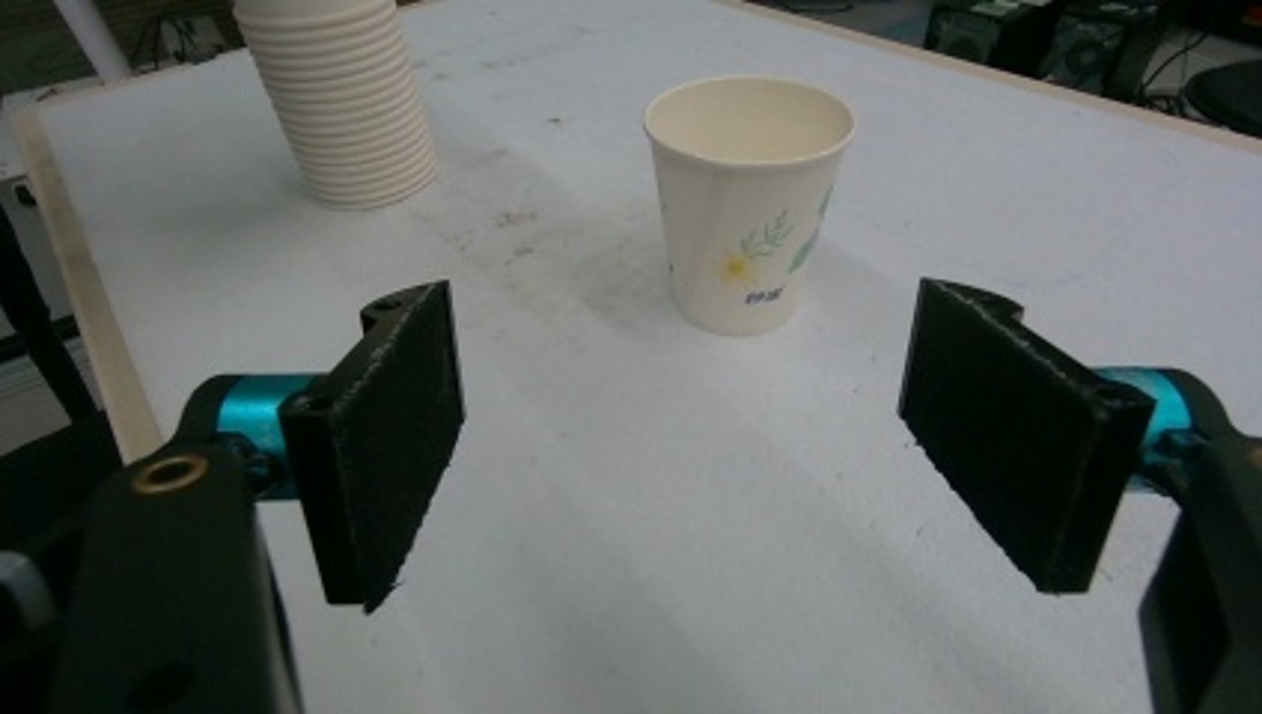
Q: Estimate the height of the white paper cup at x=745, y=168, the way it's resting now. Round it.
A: 3 inches
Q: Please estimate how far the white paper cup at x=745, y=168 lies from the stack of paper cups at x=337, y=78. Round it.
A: 8 inches
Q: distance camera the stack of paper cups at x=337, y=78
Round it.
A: 12 inches
